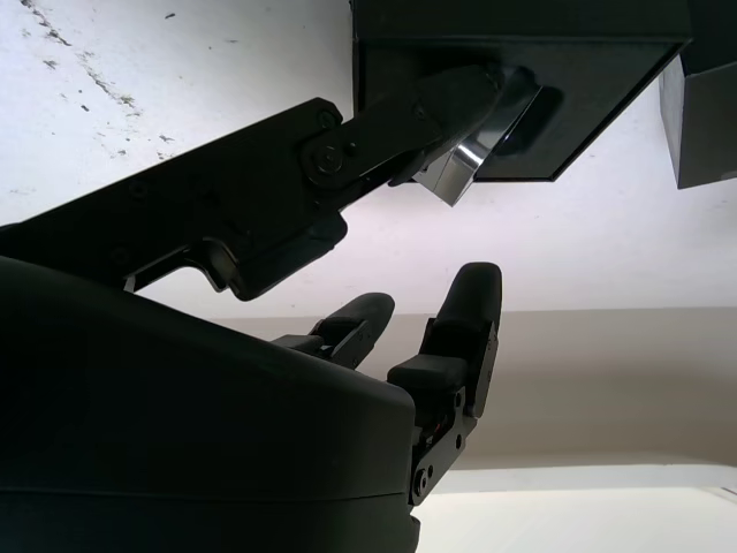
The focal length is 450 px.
> Give the depth of pixel (491, 216) relative to the camera. (in cm) Tell me briefly.
Roughly 33.0 cm.
> How far away does pixel (69, 414) sit from the point where this was shot? (in cm) Tell me briefly.
It's 4.8 cm away.
> Find the real distance, not the image one, between pixel (597, 179) and pixel (605, 514). (in cm) Tell me briefly.
I get 61.6 cm.
